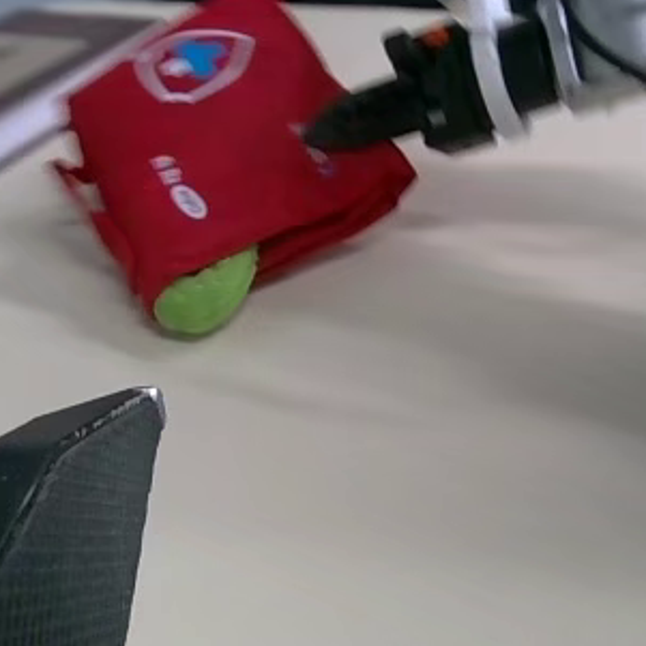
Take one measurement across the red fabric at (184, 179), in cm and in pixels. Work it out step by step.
True size: about 15.0 cm
Edges: (99, 234), (336, 82)
Size in the image = sqrt((336 - 99)^2 + (234 - 82)^2) = 282 px
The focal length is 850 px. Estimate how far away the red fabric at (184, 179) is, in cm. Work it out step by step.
Distance from the camera = focal length * true size / size in the image = 850 * 15.0 / 282 = 45.2 cm
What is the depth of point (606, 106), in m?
0.395
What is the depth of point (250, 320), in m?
0.403
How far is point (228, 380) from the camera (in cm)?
36.7
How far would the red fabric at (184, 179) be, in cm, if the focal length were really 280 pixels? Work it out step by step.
Distance from the camera = focal length * true size / size in the image = 280 * 15.0 / 282 = 14.9 cm
